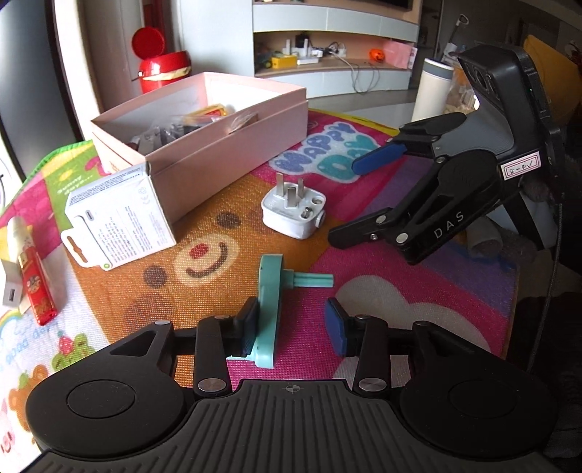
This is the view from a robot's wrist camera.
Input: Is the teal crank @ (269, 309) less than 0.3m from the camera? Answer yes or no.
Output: yes
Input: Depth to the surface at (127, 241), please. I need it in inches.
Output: 6.9in
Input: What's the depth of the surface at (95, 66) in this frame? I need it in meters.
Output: 0.827m
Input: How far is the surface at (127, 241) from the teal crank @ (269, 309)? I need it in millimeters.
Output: 122mm
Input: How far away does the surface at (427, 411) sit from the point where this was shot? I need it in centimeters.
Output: 4.8cm
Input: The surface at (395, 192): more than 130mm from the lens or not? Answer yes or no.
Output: yes
